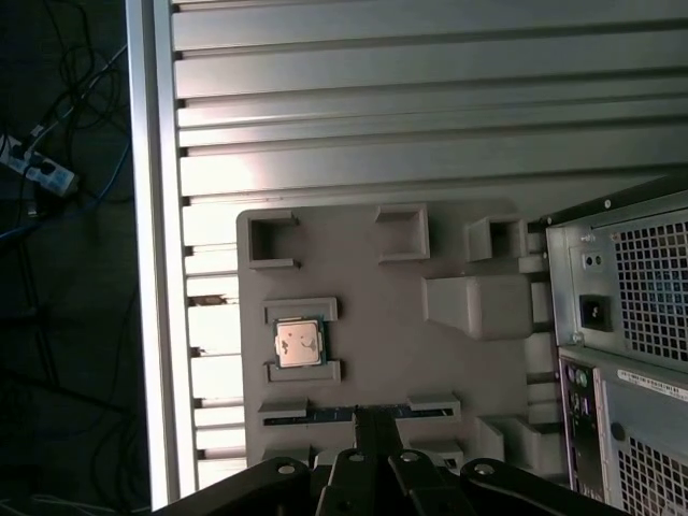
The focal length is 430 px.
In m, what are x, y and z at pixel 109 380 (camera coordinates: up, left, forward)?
(-0.316, 0.639, 1.146)

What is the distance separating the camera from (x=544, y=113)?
34.3 centimetres

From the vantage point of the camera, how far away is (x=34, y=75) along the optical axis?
3.876 feet

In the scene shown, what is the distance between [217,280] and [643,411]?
294mm

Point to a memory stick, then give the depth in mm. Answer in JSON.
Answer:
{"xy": [328, 409], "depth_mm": 323}

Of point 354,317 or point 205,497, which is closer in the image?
point 205,497

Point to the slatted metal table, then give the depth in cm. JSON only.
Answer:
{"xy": [376, 106], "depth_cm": 34.2}

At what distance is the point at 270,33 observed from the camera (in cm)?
34.3

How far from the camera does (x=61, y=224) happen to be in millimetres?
1163

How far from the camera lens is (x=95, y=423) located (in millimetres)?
1143

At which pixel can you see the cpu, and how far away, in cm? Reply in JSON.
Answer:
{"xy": [298, 343], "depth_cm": 31.3}

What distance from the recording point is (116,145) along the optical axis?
1.178 metres

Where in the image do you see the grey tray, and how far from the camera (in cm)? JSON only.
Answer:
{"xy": [366, 270], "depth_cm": 32.9}

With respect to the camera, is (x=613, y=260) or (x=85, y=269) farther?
(x=85, y=269)

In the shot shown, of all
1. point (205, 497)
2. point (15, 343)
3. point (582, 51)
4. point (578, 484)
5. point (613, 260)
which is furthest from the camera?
point (15, 343)

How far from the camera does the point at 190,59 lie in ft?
1.126

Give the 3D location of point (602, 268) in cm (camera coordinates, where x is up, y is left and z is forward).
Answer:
(-0.3, -17.6, 28.7)

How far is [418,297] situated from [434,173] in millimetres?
100

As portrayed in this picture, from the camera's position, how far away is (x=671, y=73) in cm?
34.5

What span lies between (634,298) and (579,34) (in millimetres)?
229

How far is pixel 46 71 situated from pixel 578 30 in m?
1.372
